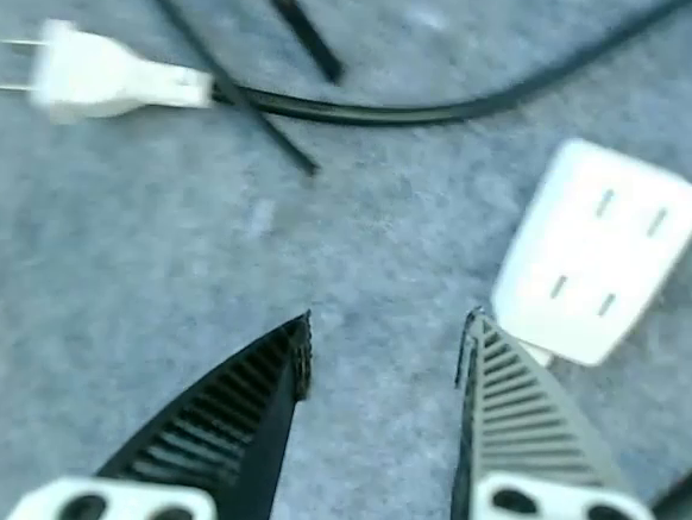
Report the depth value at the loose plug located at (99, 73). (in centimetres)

13.1 cm.

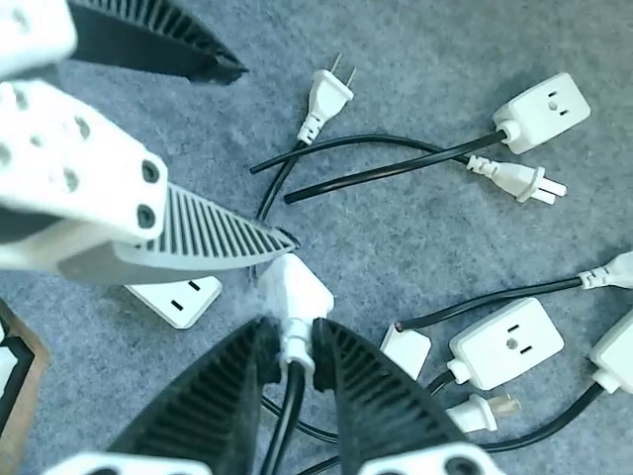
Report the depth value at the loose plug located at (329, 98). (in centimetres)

24.1 cm.

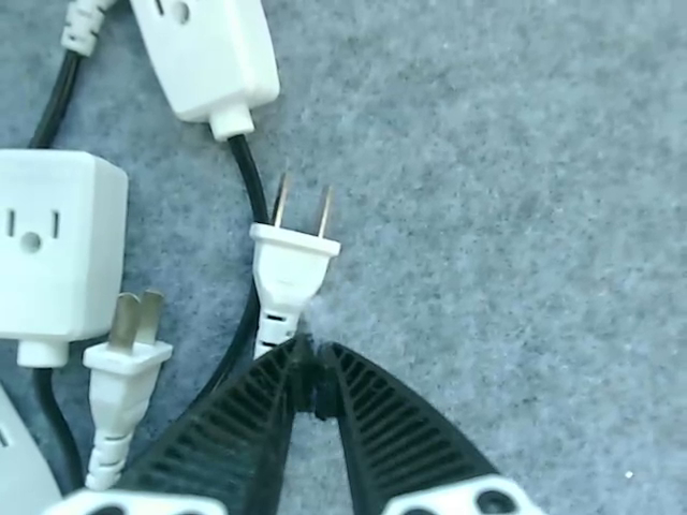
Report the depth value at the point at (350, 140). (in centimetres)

14.4 cm.

